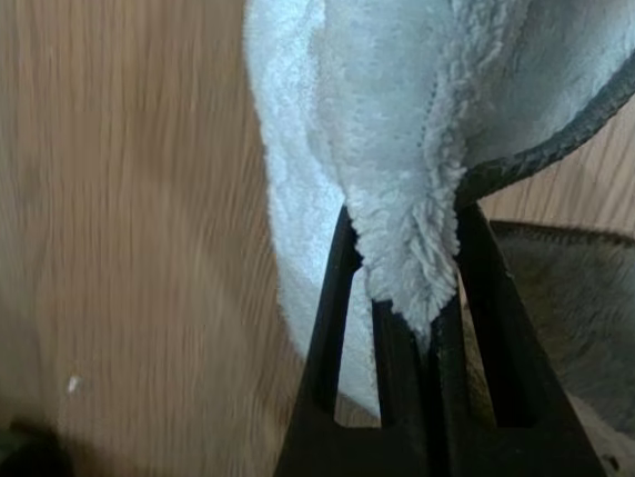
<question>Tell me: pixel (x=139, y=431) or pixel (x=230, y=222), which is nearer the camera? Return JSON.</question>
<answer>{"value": "pixel (x=230, y=222)"}</answer>
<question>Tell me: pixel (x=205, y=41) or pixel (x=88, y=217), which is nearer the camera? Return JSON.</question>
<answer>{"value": "pixel (x=205, y=41)"}</answer>
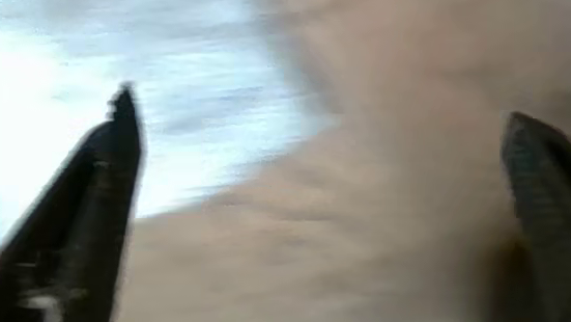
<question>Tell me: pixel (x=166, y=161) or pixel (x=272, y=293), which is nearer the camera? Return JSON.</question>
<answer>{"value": "pixel (x=166, y=161)"}</answer>
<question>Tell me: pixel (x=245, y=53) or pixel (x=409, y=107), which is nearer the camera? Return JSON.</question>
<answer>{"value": "pixel (x=245, y=53)"}</answer>
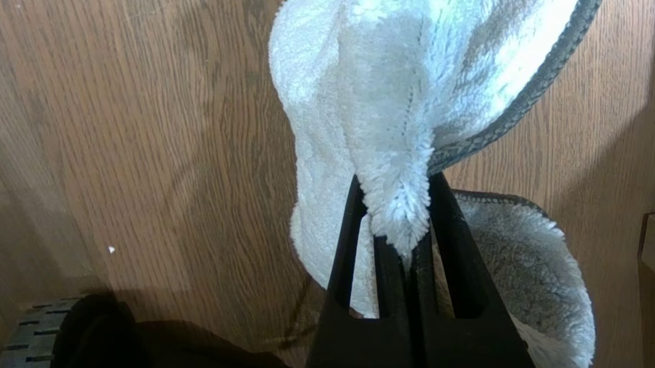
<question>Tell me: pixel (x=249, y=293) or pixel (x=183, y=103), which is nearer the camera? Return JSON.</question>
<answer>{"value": "pixel (x=183, y=103)"}</answer>
